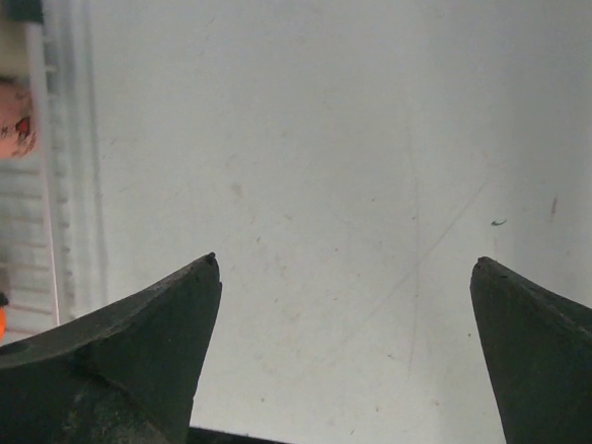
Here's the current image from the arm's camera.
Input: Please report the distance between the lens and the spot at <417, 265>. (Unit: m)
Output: 0.385
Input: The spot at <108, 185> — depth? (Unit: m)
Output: 0.467
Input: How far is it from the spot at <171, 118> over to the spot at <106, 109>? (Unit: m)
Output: 0.071
